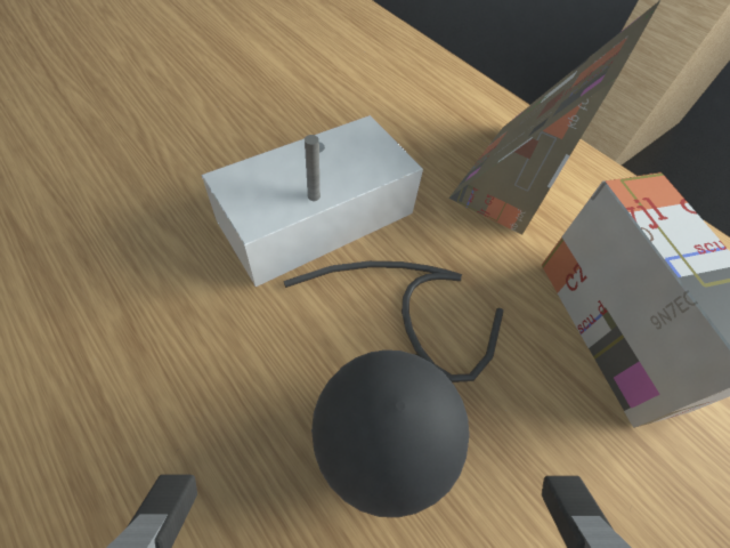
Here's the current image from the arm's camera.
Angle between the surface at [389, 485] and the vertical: 40°
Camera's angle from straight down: 34°
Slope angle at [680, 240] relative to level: 0°
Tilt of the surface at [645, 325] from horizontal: 90°
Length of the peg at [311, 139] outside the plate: 4.0 centimeters
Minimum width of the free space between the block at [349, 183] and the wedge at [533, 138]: 3.2 centimeters
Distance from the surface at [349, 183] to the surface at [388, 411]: 14.3 centimeters
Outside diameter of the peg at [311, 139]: 0.7 centimeters
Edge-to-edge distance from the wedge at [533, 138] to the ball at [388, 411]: 13.8 centimeters
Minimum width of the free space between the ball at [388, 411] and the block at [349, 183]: 8.2 centimeters
